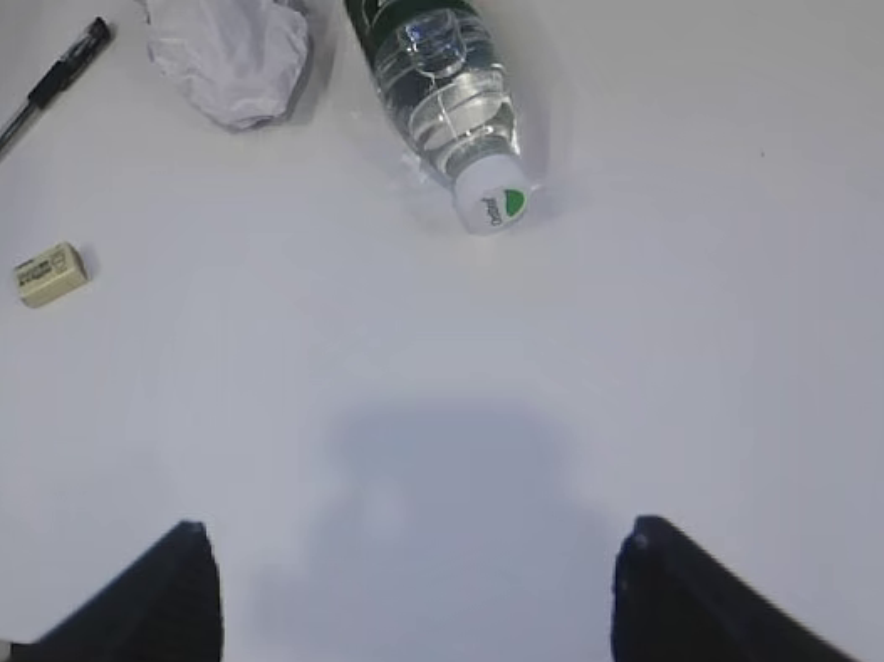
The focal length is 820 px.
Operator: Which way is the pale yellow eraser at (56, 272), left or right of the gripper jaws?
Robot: left
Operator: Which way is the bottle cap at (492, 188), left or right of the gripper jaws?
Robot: right
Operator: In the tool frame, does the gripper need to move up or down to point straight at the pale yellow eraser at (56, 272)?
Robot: down
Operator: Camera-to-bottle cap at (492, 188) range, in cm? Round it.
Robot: 36
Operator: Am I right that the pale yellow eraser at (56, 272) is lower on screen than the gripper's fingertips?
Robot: no
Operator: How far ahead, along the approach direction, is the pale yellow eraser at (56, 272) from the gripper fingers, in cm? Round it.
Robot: 31
